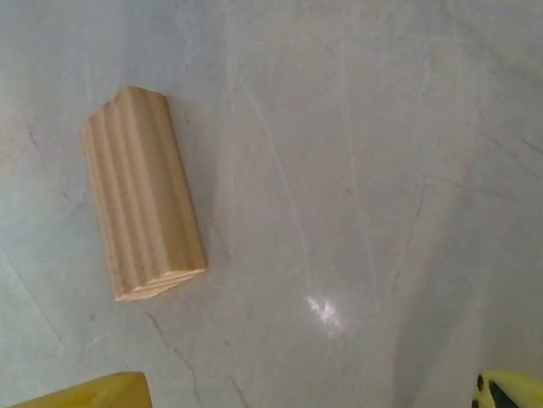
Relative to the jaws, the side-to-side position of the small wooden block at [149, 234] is 5 centimeters left.
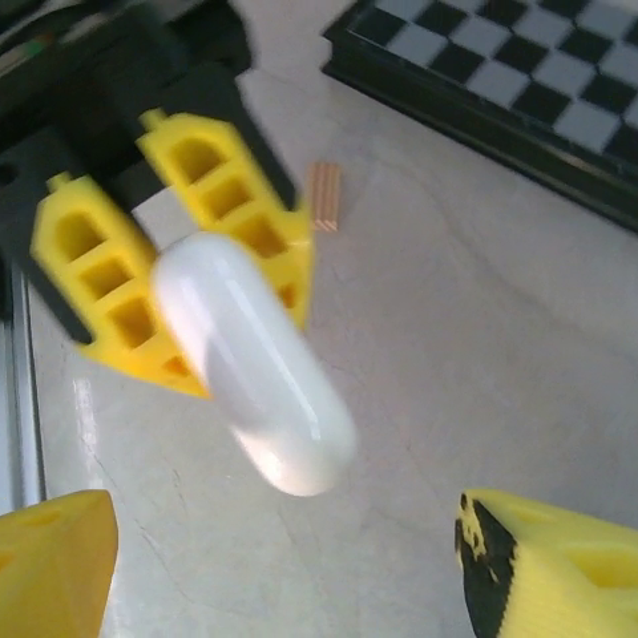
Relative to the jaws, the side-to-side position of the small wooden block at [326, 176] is 4 centimeters right.
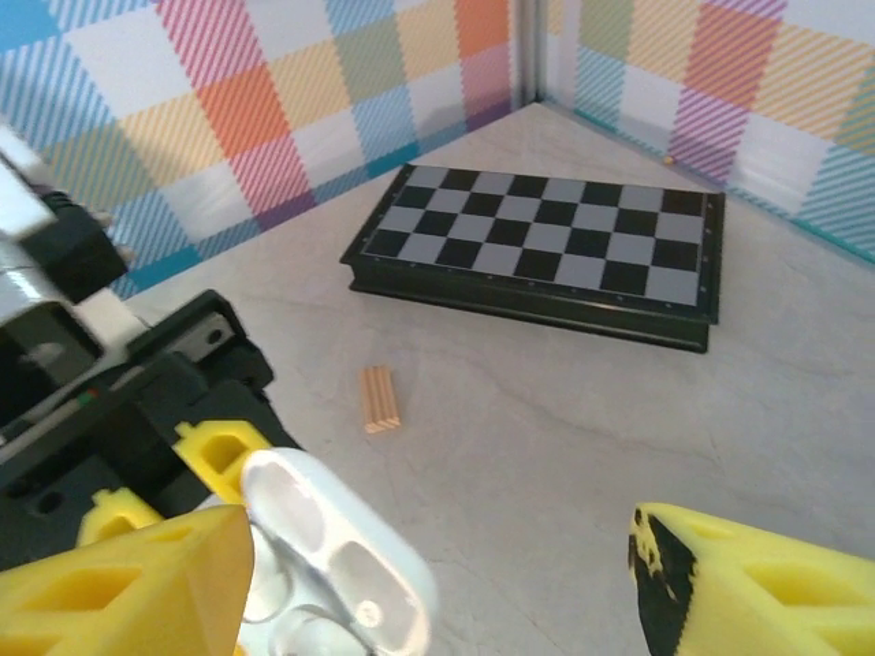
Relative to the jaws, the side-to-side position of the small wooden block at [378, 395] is 5 centimeters left.
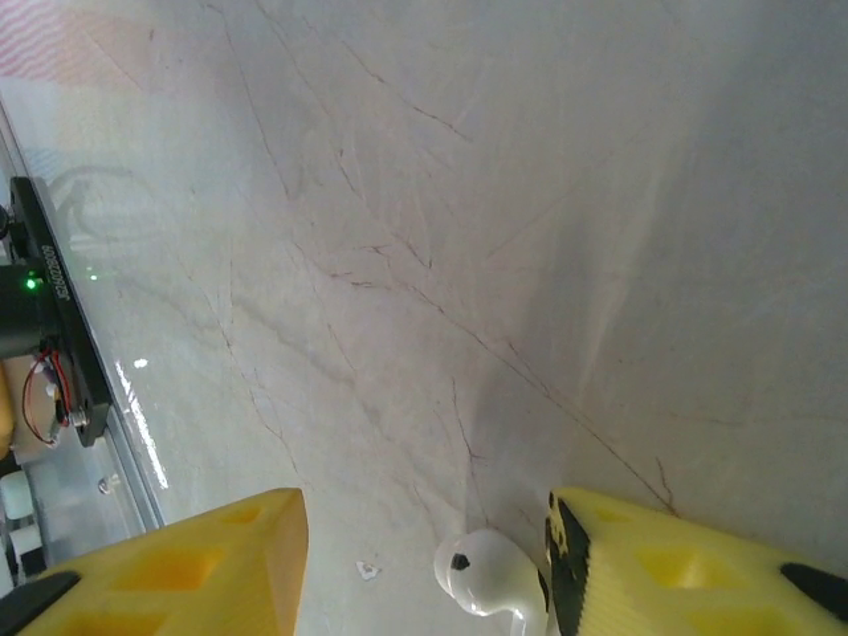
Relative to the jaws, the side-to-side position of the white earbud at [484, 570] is 1 centimeter right.
